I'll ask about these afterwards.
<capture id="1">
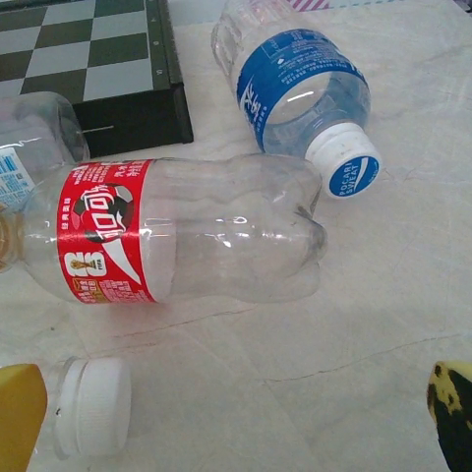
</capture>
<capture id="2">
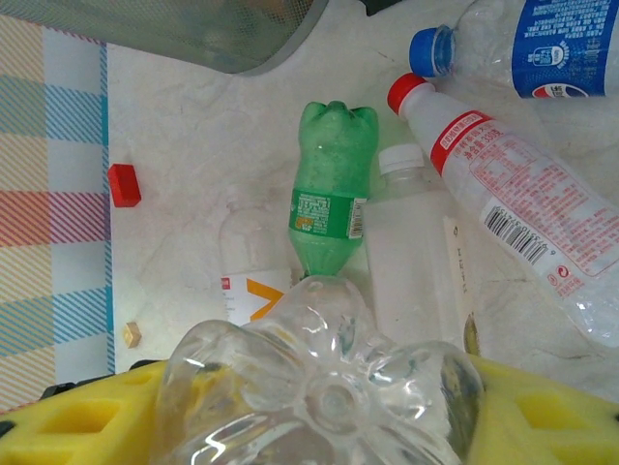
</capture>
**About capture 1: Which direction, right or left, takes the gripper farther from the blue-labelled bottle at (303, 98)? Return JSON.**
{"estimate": "left"}

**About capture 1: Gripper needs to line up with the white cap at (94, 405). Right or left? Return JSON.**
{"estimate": "left"}

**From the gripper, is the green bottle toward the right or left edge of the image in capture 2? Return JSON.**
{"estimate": "right"}

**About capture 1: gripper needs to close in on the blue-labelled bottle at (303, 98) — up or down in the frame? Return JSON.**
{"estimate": "up"}

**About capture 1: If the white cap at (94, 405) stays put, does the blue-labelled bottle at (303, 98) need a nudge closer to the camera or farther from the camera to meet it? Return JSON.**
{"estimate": "closer"}

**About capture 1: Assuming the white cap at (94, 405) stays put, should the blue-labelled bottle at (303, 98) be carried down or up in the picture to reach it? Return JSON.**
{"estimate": "down"}

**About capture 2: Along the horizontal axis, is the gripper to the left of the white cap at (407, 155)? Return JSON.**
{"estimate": true}

